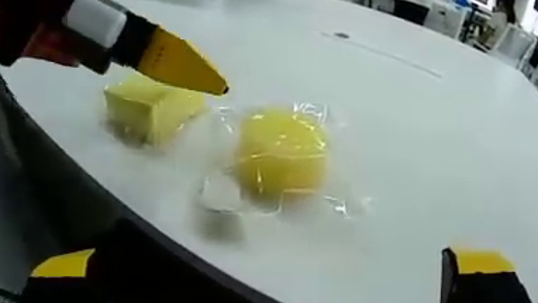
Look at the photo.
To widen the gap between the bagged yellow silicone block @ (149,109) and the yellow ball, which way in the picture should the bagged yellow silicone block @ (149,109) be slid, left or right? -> Left
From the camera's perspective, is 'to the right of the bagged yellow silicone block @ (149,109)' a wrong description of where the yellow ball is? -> No
